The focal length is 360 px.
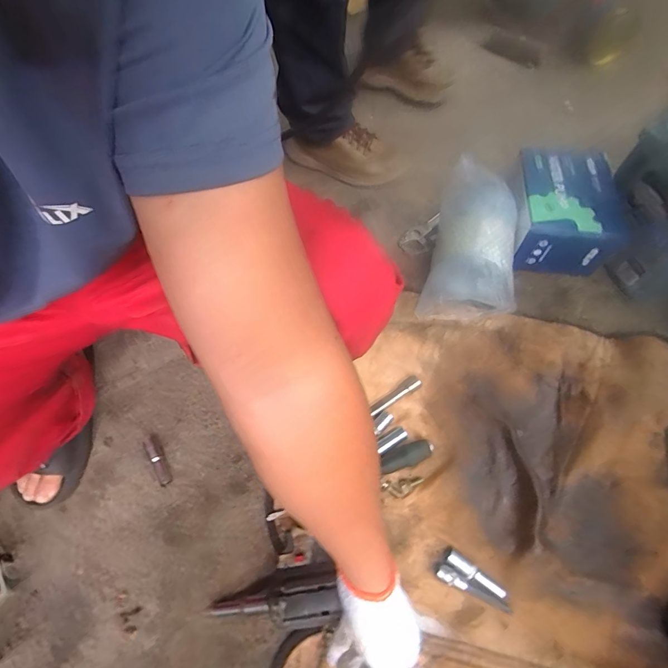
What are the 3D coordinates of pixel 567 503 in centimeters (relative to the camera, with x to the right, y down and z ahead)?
(32.3, 23.4, 49.9)

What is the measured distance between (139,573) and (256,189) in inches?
22.65

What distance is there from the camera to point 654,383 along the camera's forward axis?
519 millimetres

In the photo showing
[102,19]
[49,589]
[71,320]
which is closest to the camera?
[102,19]

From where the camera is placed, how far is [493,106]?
101.9 centimetres

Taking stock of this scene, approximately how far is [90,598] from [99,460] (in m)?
0.189

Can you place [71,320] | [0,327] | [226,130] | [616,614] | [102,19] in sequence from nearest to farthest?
[102,19], [226,130], [0,327], [71,320], [616,614]

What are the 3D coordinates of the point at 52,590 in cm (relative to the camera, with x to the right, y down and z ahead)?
(-39.8, 36.3, 50.9)

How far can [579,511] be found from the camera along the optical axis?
1.615 ft

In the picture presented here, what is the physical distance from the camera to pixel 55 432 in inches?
18.89

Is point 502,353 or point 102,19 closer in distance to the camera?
point 102,19

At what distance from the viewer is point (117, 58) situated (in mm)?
146

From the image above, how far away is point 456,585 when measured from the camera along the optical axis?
467 mm

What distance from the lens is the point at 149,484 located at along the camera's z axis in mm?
566

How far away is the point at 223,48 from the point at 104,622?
0.666 metres

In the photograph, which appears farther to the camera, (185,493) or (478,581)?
(185,493)

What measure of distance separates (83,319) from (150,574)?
1.226ft

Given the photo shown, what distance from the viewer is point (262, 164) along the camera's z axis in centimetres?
19.2

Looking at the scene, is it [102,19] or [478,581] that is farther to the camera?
[478,581]

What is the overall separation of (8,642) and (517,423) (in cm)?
77.1

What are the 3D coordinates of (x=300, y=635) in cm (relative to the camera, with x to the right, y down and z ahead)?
(-4.3, 38.9, 46.5)

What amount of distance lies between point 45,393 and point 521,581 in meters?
0.674

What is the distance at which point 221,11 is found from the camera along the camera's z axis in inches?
6.12
